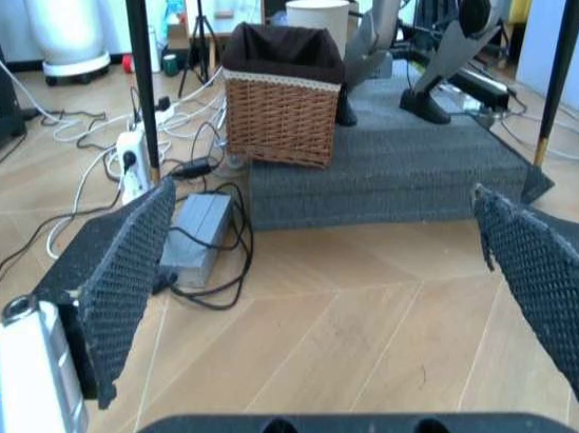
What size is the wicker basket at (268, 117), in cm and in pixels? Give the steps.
True size ≈ 28.3 cm
Opposite edges: (227, 112), (334, 126)
Size in the image = √((334 − 227)² + (126 − 112)²) = 108 px
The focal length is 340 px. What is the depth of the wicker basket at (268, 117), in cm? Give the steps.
Distance = focal length × true size ÷ size in the image = 340 × 28.3 ÷ 108 = 89.1 cm
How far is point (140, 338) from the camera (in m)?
0.692
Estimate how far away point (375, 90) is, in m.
1.427
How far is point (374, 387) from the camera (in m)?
0.595
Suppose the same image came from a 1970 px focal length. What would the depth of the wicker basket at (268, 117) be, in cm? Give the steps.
Distance = focal length × true size ÷ size in the image = 1970 × 28.3 ÷ 108 = 516.2 cm
